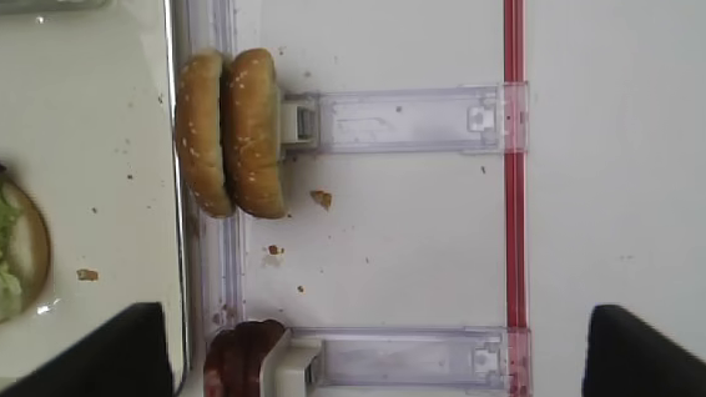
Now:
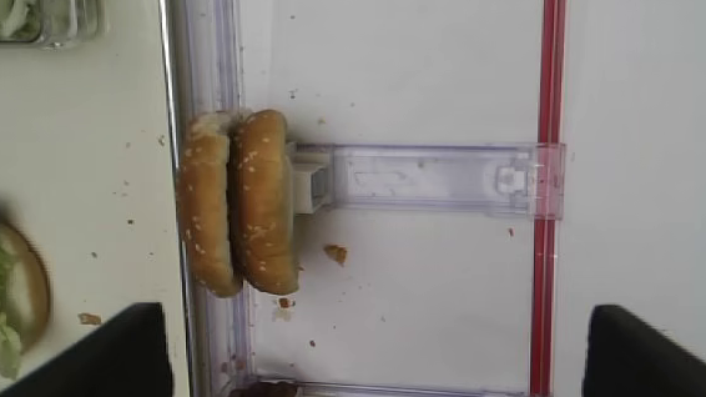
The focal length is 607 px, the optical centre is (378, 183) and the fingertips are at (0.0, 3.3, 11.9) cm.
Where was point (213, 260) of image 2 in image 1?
[207, 164]
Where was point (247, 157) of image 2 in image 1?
[238, 77]
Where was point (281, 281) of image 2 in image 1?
[269, 192]
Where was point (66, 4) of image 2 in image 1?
out of view
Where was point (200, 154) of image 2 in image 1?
[196, 67]
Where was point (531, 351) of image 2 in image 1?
[507, 284]
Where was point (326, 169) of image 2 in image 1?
[311, 113]
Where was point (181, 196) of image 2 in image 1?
[178, 107]
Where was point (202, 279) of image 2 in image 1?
[195, 189]
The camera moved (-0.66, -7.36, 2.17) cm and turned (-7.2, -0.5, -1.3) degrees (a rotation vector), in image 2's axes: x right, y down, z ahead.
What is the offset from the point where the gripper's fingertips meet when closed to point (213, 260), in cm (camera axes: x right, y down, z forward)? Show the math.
Same point in image 1: (207, 164)
Lens distortion: small
With the camera's turn undone = (207, 164) rotated by (7.2, 0.5, 1.3) degrees = (212, 83)
Disparity in y = 83 - 260 = -177 px
Pixels from centre = 83 - 183 = -100 px
Depth = (focal length * move down - pixels from centre * move ahead) / disparity = (607 * (-7.36) - (-100) * 2.17) / (-177) = (-4467.52 - (-217)) / (-177) = -4250.52 / (-177) = 24.0 cm
Right of the camera = (x - centre x) * depth / focal length = (213 - 378) * 24.0 / 607 = -6.5 cm
Down from the camera = (y - centre y) * depth / focal length = (260 - 183) * 24.0 / 607 = 3.0 cm
From the fingertips = (right, down, depth) - fingertips = (-6.5, 3.0, 24.0) - (0.0, 3.3, 11.9) = (-6.5, -0.3, 12.1) cm
Is that point where the fingertips would close? no
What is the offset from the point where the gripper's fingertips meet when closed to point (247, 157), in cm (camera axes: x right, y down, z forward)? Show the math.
Same point in image 1: (238, 77)
Lens distortion: small
With the camera's turn undone = (238, 77) rotated by (7.2, 0.5, 1.3) degrees = (243, -7)
Disparity in y = -7 - 157 = -164 px
Pixels from centre = -7 - 183 = -190 px
Depth = (focal length * move down - pixels from centre * move ahead) / disparity = (607 * (-7.36) - (-190) * 2.17) / (-164) = (-4467.52 - (-412.3)) / (-164) = -4055.22 / (-164) = 24.7 cm
Right of the camera = (x - centre x) * depth / focal length = (247 - 378) * 24.7 / 607 = -5.3 cm
Down from the camera = (y - centre y) * depth / focal length = (157 - 183) * 24.7 / 607 = -1.1 cm
From the fingertips = (right, down, depth) - fingertips = (-5.3, -1.1, 24.7) - (0.0, 3.3, 11.9) = (-5.3, -4.4, 12.8) cm
Is that point where the fingertips would close? no
